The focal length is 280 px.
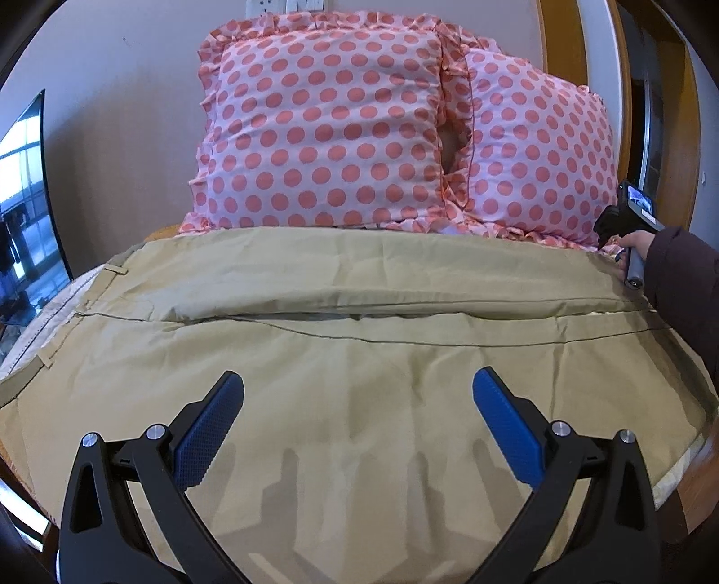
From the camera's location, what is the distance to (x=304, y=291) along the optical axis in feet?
0.756

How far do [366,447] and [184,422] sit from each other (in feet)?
0.345

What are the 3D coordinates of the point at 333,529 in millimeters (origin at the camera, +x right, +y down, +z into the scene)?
(-13, 118, 100)

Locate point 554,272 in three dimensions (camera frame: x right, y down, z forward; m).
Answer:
(0.270, -0.027, 0.314)

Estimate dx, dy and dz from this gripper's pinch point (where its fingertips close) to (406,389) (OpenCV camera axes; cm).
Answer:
(3.2, 2.9, 4.4)

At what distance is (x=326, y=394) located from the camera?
171 millimetres

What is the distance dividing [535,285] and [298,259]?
28.9cm

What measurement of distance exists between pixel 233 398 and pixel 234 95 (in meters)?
0.492

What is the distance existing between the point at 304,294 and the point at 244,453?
0.446ft

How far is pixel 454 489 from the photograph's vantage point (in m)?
0.115

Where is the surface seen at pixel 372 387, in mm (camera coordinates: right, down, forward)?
(9, 63, 176)

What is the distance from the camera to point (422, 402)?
167 millimetres

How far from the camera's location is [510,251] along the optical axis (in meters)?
0.326

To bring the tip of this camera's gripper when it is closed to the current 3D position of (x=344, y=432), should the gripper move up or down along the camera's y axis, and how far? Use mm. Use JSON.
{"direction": "down", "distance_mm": 48}

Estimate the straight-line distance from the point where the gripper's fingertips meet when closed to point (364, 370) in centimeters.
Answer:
6.1

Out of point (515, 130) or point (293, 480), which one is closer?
point (293, 480)

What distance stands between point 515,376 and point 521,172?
37.9 cm

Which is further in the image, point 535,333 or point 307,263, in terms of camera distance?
point 307,263

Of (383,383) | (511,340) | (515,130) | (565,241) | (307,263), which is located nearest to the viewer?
(383,383)

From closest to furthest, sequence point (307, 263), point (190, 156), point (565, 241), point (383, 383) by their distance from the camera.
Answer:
1. point (383, 383)
2. point (307, 263)
3. point (565, 241)
4. point (190, 156)

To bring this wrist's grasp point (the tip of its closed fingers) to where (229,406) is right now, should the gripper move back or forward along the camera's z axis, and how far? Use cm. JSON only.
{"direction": "back", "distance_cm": 3.6}

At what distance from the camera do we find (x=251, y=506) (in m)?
0.106

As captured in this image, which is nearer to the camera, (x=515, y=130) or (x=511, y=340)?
(x=511, y=340)

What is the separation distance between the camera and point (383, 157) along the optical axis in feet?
1.302

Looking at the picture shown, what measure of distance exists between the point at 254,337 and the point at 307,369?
0.056m

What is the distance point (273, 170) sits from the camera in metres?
0.391

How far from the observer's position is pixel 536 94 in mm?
330
